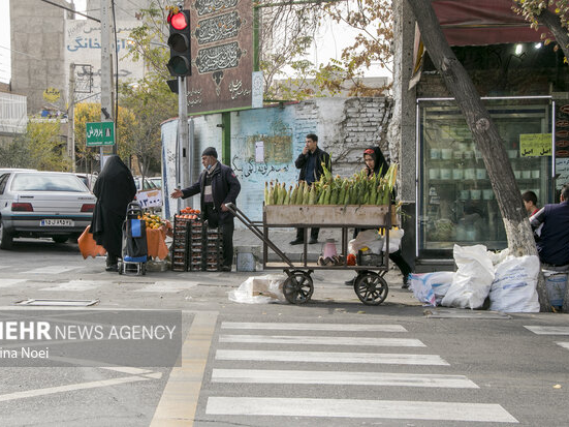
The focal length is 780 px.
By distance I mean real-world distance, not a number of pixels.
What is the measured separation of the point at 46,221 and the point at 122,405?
1219 centimetres

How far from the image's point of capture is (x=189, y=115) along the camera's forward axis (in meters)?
21.0

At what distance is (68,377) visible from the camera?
5.18m

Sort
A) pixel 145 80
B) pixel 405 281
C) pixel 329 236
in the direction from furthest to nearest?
pixel 145 80, pixel 329 236, pixel 405 281

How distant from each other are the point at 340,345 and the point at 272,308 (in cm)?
222

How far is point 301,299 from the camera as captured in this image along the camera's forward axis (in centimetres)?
919

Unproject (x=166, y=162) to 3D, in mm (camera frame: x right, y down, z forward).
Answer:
(-3517, -1511, 23136)

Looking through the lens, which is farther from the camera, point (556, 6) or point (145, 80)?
point (145, 80)

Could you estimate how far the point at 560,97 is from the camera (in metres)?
12.6

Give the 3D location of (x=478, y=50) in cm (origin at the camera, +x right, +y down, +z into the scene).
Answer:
(316, -266, 1271)

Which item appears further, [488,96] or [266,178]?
[266,178]

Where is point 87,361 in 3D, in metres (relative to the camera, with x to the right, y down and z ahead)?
(-1.44, 1.08, 5.66)

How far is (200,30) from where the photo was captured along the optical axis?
67.8 feet

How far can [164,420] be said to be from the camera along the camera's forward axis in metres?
4.30

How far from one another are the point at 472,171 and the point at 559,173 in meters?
1.43

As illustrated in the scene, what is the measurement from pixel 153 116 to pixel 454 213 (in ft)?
112

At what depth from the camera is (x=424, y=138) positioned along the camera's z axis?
1268 centimetres

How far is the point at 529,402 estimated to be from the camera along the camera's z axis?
493cm

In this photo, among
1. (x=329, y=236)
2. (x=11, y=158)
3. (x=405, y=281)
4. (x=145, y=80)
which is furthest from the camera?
(x=11, y=158)

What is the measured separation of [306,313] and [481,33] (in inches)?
199

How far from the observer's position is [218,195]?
1242 cm

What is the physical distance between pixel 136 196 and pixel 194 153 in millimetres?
8055

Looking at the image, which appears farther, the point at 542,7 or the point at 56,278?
the point at 56,278
